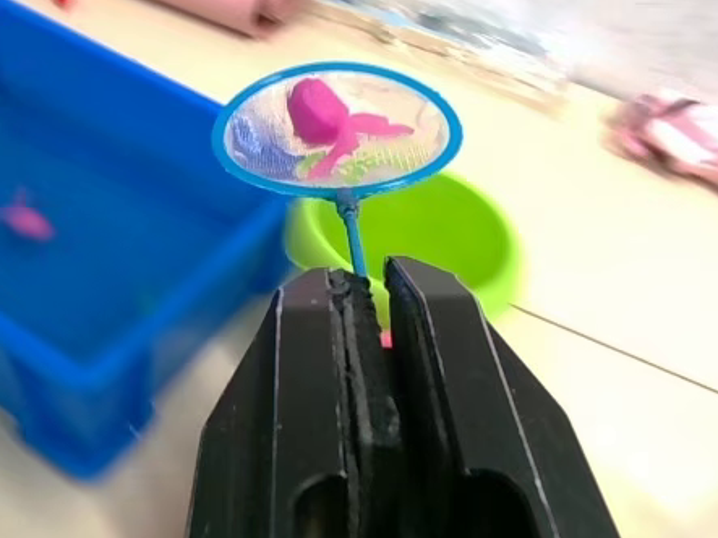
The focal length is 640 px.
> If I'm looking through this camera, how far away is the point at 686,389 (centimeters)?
41.0 cm
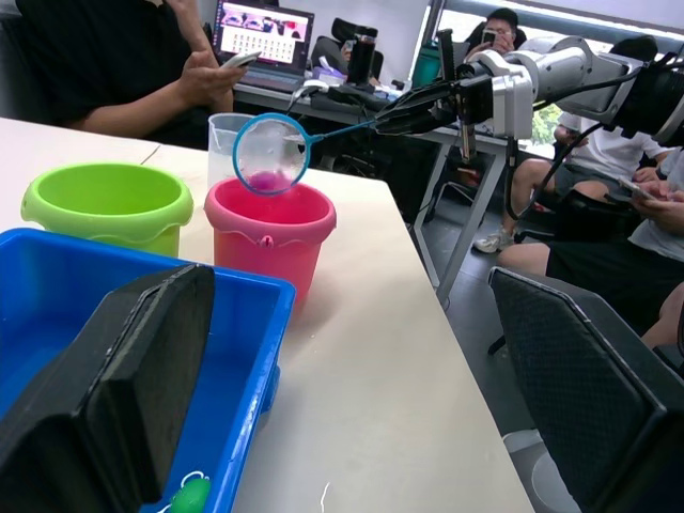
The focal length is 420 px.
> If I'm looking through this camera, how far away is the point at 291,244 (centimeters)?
33.3 cm
